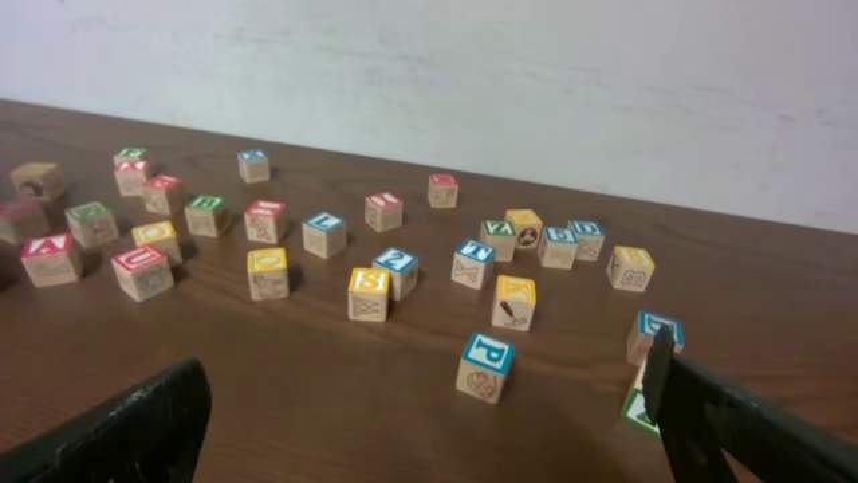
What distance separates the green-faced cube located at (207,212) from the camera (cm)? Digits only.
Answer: 42
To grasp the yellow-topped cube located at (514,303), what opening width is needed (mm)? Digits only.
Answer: 30
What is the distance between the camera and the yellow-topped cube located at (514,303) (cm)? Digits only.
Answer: 34
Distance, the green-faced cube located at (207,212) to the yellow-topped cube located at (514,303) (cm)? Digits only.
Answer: 30
